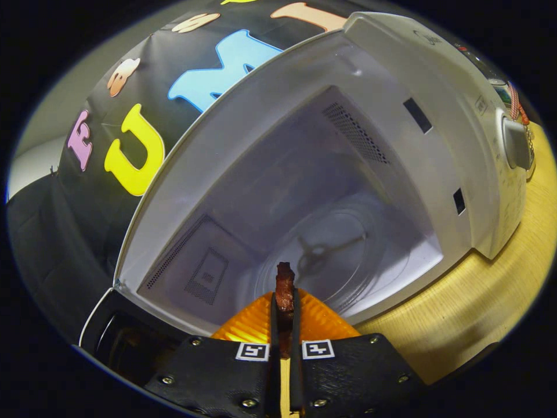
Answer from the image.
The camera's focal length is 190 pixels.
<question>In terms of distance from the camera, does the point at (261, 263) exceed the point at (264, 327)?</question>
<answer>yes</answer>
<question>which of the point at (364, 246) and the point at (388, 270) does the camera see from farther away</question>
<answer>the point at (364, 246)</answer>
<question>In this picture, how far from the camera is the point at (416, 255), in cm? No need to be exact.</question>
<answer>14 cm</answer>
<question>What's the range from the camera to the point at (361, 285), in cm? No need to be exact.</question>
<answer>17 cm</answer>
